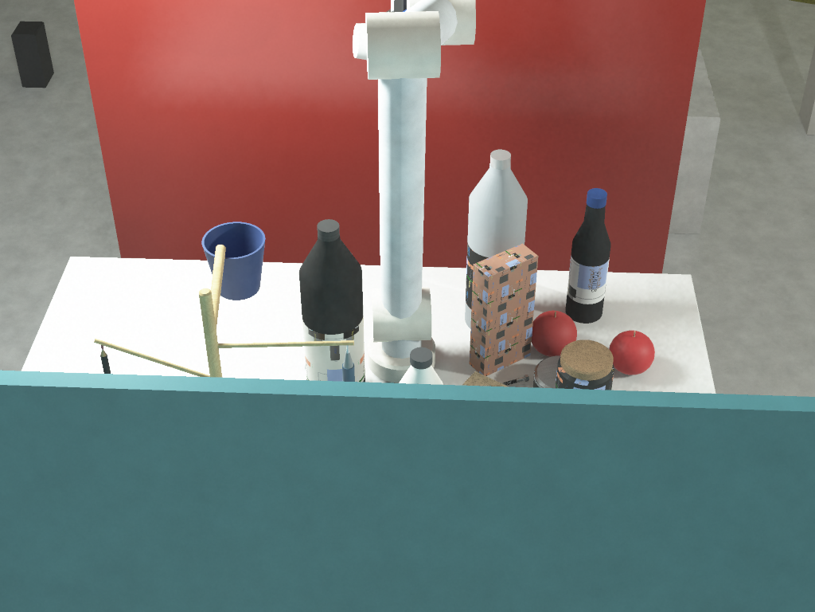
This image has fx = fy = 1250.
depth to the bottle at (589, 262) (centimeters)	193
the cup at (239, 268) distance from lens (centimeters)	167
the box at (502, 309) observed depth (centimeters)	184
